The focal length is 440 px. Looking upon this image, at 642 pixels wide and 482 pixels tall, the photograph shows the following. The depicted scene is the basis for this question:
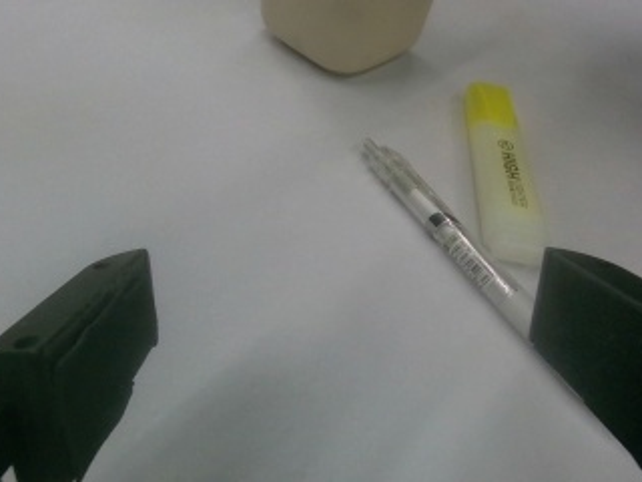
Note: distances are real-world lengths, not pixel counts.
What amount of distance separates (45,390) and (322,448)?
0.09 meters

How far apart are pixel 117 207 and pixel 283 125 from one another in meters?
0.09

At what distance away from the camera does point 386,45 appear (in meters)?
0.25

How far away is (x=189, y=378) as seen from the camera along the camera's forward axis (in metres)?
0.13

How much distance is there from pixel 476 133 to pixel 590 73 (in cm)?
15.1

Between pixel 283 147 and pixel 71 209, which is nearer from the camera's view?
pixel 71 209

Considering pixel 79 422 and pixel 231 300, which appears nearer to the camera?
pixel 79 422

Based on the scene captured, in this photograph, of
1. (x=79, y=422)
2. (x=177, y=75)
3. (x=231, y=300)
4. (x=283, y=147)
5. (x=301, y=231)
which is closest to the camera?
(x=79, y=422)

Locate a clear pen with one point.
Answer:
(436, 221)

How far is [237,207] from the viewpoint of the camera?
0.586 ft

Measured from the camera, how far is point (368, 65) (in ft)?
0.82

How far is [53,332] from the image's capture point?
60 millimetres

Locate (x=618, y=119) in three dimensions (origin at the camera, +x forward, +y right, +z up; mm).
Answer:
(271, 180, 74)

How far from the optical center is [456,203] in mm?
200

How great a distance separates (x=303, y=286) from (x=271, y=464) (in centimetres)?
6.1

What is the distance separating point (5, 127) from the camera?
18.7cm

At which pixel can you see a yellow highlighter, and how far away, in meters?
(504,171), 0.196 meters

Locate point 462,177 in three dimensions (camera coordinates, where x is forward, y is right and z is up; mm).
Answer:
(212, 68, 30)

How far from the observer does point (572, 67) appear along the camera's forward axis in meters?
0.31
